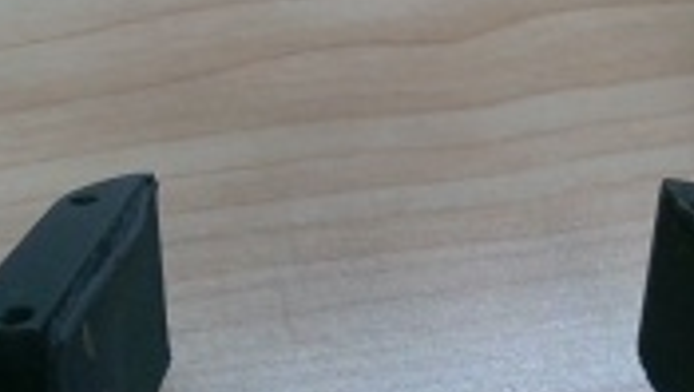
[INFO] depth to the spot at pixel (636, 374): 13.0 cm
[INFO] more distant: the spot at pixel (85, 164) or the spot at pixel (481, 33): the spot at pixel (481, 33)
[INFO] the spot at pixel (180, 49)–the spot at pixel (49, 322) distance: 9.1 cm
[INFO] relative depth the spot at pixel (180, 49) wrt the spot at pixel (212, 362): 3.1 cm
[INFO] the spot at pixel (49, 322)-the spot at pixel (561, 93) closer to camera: the spot at pixel (49, 322)
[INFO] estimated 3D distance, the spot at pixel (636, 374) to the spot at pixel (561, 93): 5.5 cm
